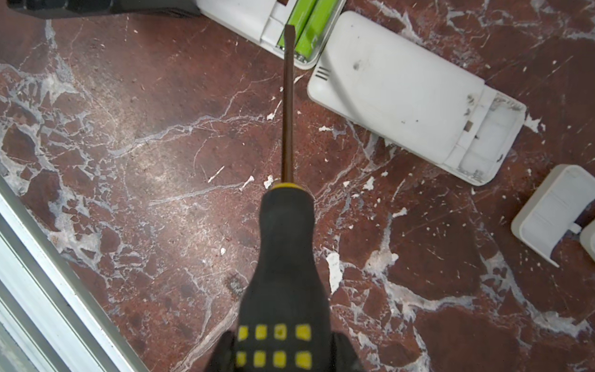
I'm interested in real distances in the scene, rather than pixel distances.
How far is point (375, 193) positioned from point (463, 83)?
0.08 meters

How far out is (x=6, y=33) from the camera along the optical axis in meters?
0.19

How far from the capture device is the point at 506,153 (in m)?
0.21

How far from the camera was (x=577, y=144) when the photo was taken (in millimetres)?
220

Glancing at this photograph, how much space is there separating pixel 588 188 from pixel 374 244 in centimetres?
14.0

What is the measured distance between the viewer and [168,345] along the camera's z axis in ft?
0.77

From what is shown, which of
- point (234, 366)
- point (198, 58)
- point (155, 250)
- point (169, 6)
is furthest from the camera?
point (155, 250)

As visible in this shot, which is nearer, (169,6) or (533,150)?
(169,6)

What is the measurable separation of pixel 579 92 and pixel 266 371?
25.5cm

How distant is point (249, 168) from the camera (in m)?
0.21

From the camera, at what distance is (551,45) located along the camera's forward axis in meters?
0.21

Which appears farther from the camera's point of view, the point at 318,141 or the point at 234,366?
the point at 318,141

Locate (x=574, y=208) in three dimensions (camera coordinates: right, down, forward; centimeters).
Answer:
(18.2, 1.3, 22.3)

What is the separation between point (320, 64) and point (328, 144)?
0.159ft

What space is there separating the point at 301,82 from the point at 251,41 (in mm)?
39

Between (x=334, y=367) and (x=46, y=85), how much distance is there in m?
0.24

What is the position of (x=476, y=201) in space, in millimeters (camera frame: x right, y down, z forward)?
(119, 9, 224)

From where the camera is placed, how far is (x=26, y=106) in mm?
201

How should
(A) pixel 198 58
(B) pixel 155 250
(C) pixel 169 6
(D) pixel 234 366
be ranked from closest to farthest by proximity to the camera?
1. (D) pixel 234 366
2. (C) pixel 169 6
3. (A) pixel 198 58
4. (B) pixel 155 250

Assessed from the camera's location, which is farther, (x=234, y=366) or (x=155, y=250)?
(x=155, y=250)

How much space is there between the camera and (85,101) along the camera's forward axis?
20.1cm

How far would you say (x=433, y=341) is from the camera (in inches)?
9.44

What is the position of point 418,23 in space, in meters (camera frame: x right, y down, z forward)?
(0.076, -0.097, 0.202)
